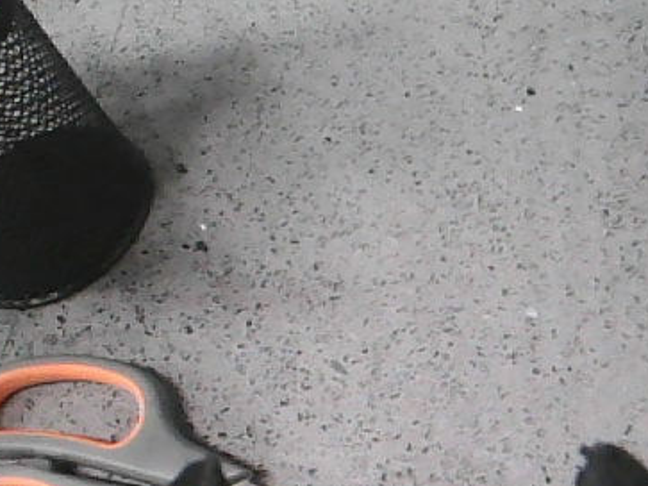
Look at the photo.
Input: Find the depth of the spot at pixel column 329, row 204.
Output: The range from the camera to the spot at pixel column 329, row 204 is 30.9 cm.
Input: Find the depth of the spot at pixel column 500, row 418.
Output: The range from the camera to the spot at pixel column 500, row 418 is 24.6 cm.
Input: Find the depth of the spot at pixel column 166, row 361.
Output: The range from the camera to the spot at pixel column 166, row 361 is 29.3 cm.
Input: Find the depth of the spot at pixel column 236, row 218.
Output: The range from the camera to the spot at pixel column 236, row 218 is 31.7 cm.
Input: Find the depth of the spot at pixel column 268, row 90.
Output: The range from the camera to the spot at pixel column 268, row 90 is 34.9 cm.
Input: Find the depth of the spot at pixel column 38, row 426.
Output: The range from the camera to the spot at pixel column 38, row 426 is 29.5 cm.
